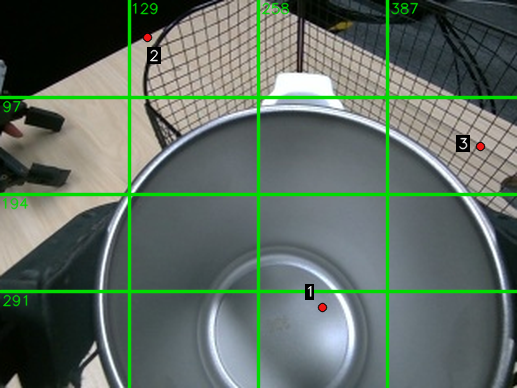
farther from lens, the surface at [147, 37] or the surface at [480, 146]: The surface at [147, 37]
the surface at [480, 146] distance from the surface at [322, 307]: 0.382 m
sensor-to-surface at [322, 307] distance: 0.100 m
